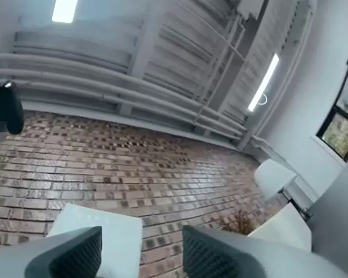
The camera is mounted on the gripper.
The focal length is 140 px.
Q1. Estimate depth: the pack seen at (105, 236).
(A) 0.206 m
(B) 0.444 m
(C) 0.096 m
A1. C

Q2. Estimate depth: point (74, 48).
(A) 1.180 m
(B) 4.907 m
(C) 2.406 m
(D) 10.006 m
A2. A

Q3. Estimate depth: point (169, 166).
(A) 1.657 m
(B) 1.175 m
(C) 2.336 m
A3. B

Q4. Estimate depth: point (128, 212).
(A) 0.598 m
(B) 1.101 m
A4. A

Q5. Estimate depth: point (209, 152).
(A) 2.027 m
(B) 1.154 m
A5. A

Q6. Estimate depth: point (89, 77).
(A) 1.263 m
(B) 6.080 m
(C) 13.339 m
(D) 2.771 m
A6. A

